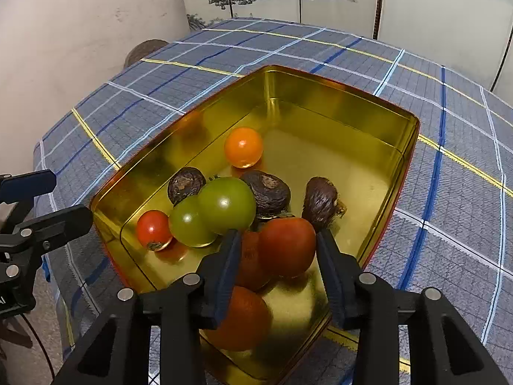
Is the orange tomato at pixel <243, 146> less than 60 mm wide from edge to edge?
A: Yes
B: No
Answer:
A
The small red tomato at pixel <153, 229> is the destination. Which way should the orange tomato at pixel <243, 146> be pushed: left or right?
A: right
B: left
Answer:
B
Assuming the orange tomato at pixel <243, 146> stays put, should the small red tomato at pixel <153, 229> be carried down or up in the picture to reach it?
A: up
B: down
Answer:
A
